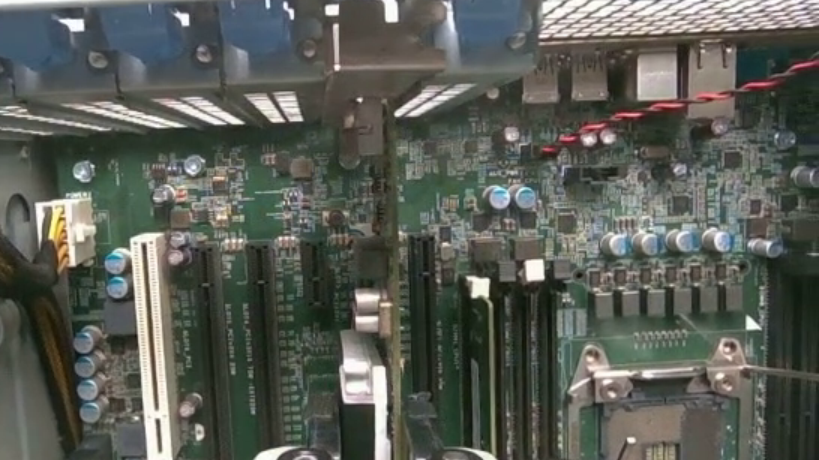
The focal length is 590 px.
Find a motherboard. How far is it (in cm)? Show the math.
Location: (581, 264)
Opposite edges: (71, 310), (768, 310)
Size in pixels = 768 − 71 = 697 px
Real size ≈ 27.6 cm
Distance from the camera = focal length × real size / size in pixels = 590 × 27.6 / 697 = 23.4 cm
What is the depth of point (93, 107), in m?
0.137
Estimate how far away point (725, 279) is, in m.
0.233
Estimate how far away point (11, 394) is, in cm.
19.6
